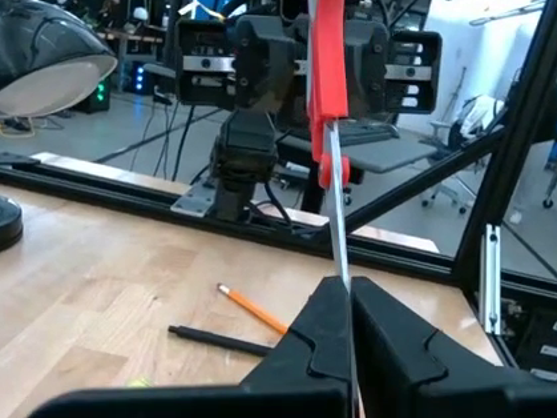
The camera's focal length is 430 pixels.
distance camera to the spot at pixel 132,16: 4.97 metres
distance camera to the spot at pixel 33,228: 0.55 metres
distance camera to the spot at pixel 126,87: 5.31 metres
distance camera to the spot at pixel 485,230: 0.59 metres
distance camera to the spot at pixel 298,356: 0.07 metres
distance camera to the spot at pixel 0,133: 3.55 metres
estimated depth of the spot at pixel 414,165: 1.41 metres
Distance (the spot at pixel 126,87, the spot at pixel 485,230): 5.39 metres
